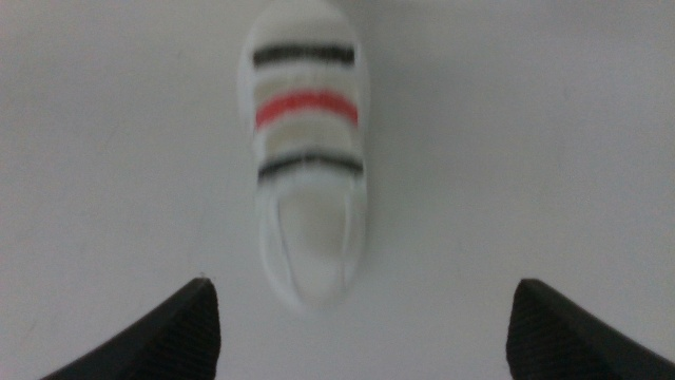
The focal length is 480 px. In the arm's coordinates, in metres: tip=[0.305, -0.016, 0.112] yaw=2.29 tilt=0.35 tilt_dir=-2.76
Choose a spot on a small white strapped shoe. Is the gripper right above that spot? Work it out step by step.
Small white strapped shoe: at (306, 158)
Where the gripper would land: (332, 272)
Offset right in the picture ≈ -0.011 m
Offset up in the picture ≈ 0.044 m
Picture right, in the arm's axes = (cos(yaw), sin(yaw)) = (cos(2.29), sin(2.29)) = (-0.659, 0.752)
Picture up, in the arm's axes = (-sin(yaw), cos(yaw)) = (-0.752, -0.659)
Move = offset right × picture right + offset up × picture up = -0.011 × (-0.659, 0.752) + 0.044 × (-0.752, -0.659) = (-0.026, -0.037) m
New position = tip + move = (0.305, -0.016) + (-0.026, -0.037) = (0.279, -0.053) m
Distance to move = √((-0.026)² + (-0.037)²) = 0.045 m
Lined up (within 0.02 m)? 0.045 ≥ 0.02, so no
